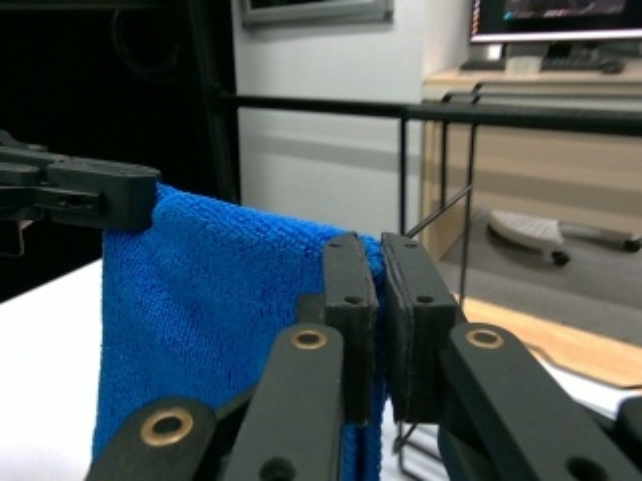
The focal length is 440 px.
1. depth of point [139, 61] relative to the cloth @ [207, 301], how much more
134.8 cm
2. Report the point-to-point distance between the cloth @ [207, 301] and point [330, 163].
162.9 cm
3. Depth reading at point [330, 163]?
176.1 cm
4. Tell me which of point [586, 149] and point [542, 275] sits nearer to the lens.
point [586, 149]
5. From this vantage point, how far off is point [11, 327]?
52.2 cm
